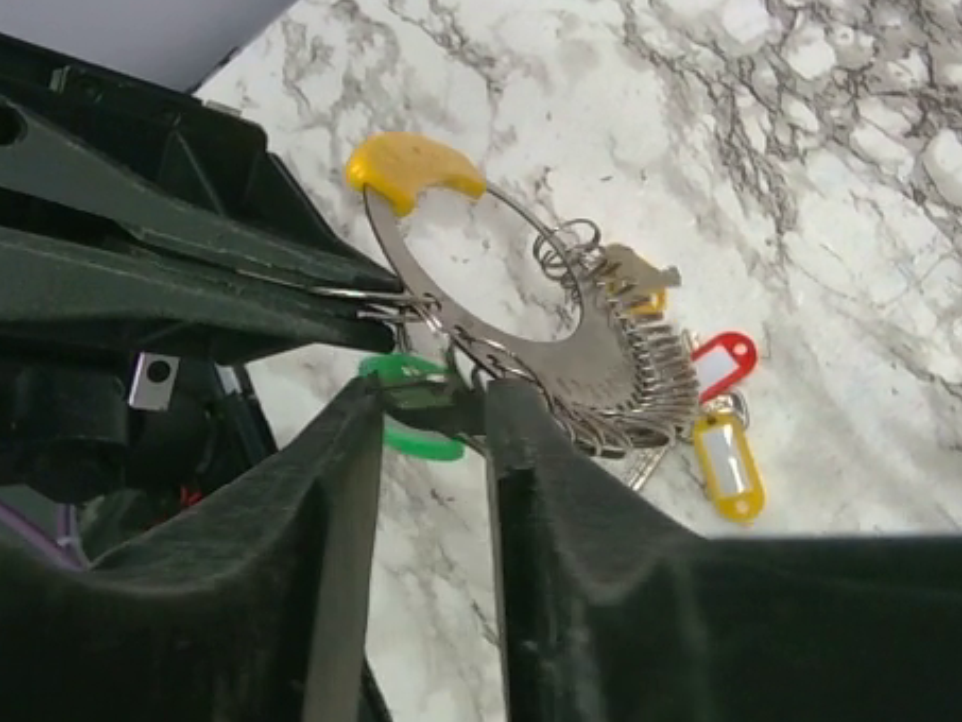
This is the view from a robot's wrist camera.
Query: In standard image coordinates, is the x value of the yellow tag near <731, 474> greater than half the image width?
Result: Yes
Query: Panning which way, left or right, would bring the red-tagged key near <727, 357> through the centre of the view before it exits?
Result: Right
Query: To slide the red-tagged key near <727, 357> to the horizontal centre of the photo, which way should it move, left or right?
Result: Left
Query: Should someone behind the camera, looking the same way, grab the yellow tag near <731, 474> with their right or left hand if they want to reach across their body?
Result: Left
